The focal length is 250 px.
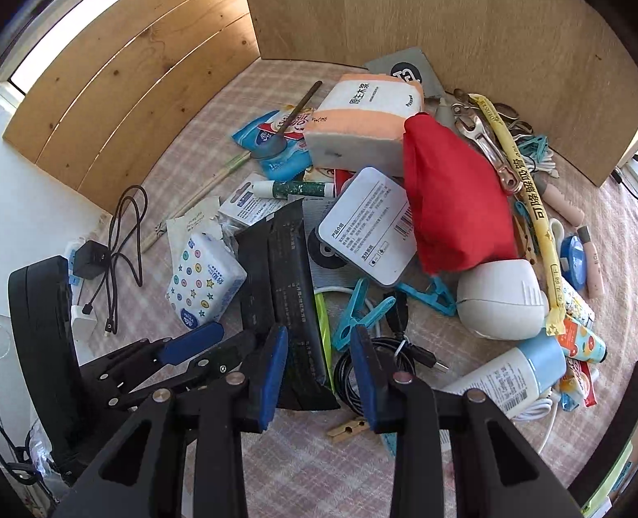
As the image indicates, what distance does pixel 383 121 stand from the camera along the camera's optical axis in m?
0.161

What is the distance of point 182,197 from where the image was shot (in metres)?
0.266

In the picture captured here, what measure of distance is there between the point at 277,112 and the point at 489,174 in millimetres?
242

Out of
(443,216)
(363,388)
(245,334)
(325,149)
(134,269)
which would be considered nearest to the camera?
(363,388)

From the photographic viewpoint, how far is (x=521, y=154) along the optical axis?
6.77 inches

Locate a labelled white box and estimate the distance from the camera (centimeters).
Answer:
(367, 226), 16.9 centimeters

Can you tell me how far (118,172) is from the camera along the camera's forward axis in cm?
26.4

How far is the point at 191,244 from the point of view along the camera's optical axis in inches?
7.27

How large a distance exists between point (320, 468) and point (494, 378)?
0.499 feet

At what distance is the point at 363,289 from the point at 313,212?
7.1cm

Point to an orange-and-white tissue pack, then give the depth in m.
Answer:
[362,115], 0.167 m

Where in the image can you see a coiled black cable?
(395, 343)

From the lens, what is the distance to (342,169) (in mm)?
206

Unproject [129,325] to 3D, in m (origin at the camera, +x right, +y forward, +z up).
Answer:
(-0.231, 0.235, -0.079)

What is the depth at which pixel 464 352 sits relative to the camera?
6.29 inches

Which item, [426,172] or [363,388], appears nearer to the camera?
[363,388]

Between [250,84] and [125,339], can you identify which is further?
[250,84]

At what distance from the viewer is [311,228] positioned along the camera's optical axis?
7.66 inches

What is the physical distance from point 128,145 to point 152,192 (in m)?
0.088

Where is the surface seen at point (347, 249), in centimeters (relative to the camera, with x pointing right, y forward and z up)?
(1.9, 16.9, 0.6)

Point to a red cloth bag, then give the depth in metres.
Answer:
(447,197), 0.114 metres

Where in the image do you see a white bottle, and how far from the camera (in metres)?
(517, 373), 0.111 metres
